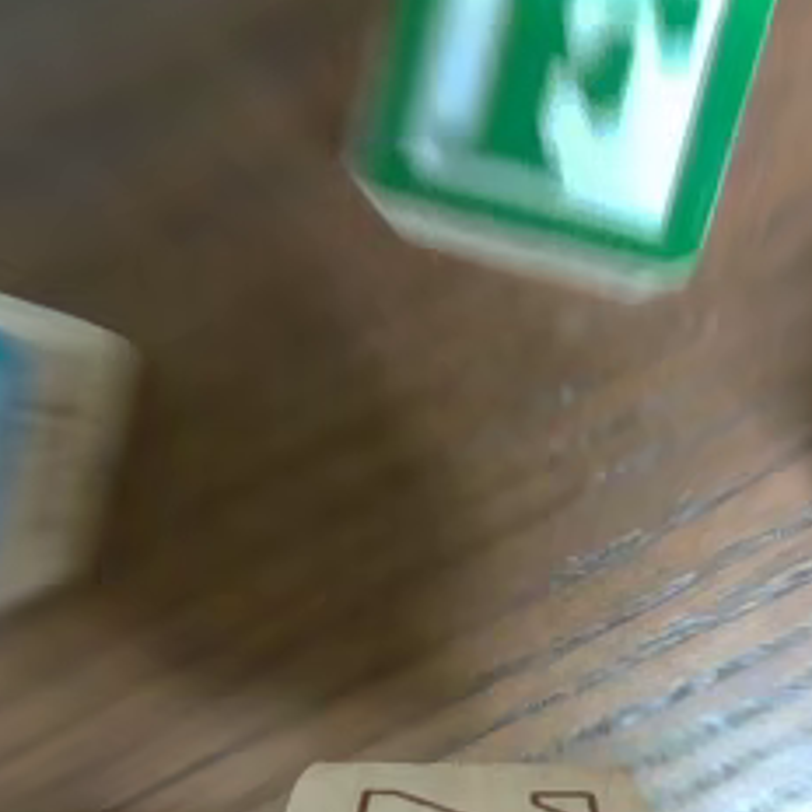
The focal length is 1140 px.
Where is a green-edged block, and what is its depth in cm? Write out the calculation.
Pixel: (558, 92)
Opposite edges: (393, 23), (738, 113)
Size in the image = √((738 − 393)² + (113 − 23)²) = 357 px
Physical size ≈ 3.0 cm
Depth = focal length × physical size / size in the image = 1140 × 3.0 / 357 = 9.6 cm
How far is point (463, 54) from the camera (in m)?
0.093
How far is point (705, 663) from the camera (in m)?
0.132
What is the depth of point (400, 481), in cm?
13.0
